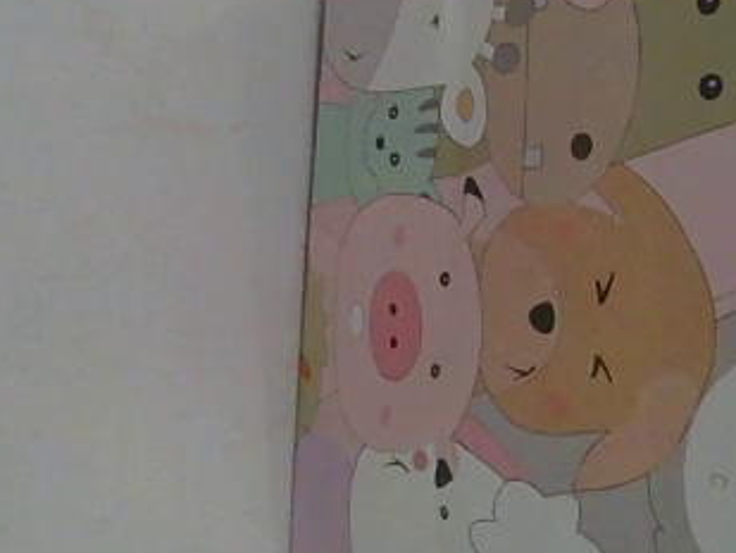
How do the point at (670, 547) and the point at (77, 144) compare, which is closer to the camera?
The point at (670, 547)

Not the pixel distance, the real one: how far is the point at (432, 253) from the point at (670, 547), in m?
~0.090 m

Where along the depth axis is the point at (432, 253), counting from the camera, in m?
~0.244 m

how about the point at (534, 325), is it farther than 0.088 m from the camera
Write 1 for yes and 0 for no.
1

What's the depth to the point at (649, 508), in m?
~0.200 m

